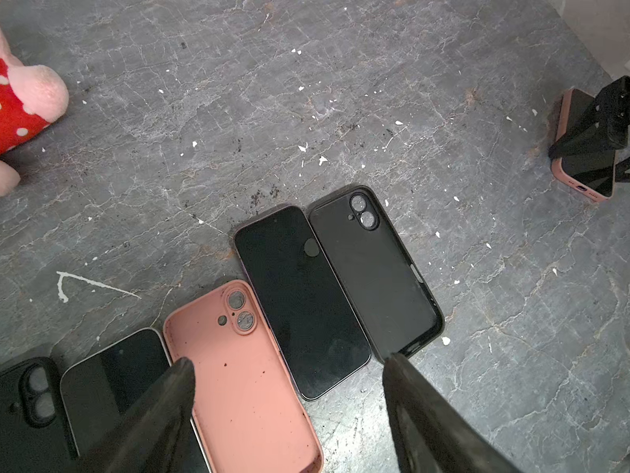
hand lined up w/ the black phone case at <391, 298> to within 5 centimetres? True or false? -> false
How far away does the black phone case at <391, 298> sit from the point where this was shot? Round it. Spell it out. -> twenty-five centimetres
